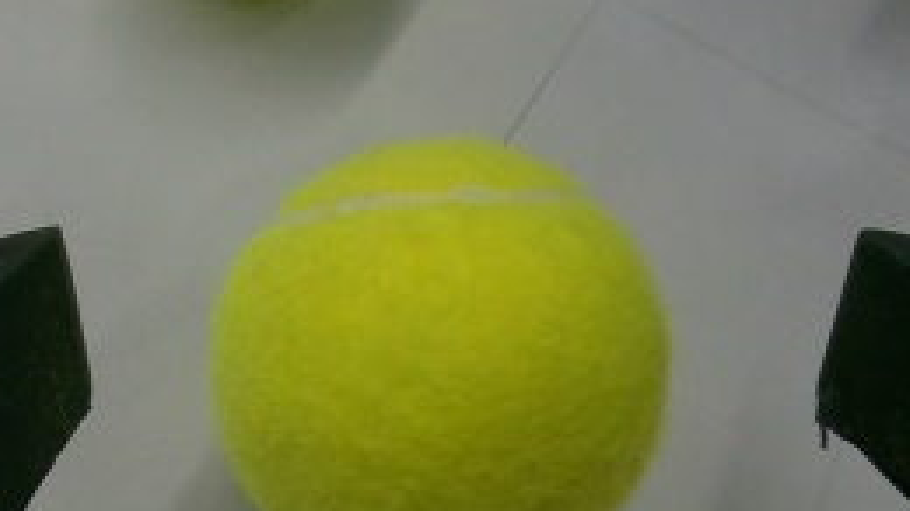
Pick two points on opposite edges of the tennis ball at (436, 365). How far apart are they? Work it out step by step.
Physical size ≈ 5.9 cm
Opposite edges: (215, 365), (666, 365)
Apparent size = 666 − 215 = 451 px
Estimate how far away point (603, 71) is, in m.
0.18
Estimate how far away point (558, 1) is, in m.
0.19
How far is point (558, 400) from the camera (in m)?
0.09
